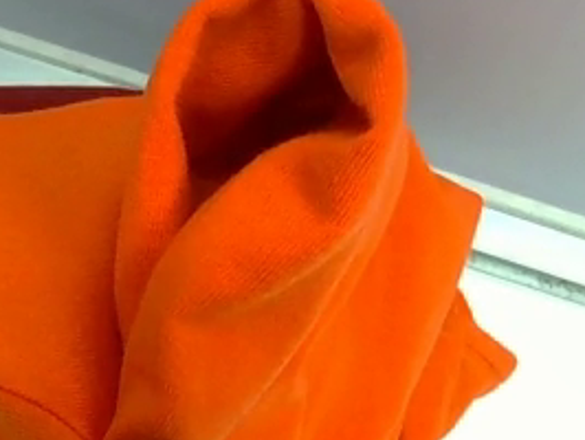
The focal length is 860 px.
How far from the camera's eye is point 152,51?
342 millimetres

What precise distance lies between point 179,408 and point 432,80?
23.6 cm

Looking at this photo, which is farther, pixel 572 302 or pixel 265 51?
pixel 572 302

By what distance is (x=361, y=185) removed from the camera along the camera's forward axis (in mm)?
109

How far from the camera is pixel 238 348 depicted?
10.5cm

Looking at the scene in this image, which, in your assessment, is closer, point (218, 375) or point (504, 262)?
point (218, 375)

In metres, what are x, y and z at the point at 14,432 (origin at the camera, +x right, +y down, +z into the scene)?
(-0.035, 0.026, 0.102)

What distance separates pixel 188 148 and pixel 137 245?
0.017m

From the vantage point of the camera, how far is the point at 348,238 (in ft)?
0.357

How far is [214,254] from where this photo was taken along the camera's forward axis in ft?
0.335

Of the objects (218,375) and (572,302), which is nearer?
(218,375)

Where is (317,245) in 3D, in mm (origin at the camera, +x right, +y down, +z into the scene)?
(3, 3, 106)

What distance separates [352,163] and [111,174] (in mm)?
36

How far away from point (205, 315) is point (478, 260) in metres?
0.279

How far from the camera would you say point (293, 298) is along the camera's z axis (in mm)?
108

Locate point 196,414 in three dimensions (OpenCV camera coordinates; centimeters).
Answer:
(-1.1, 2.3, 10.1)

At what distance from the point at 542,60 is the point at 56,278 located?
0.219m

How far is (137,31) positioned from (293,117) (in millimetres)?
227

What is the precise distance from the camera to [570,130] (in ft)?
1.075

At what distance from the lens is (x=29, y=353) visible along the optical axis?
0.106 meters

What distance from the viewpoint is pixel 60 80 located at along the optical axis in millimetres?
355
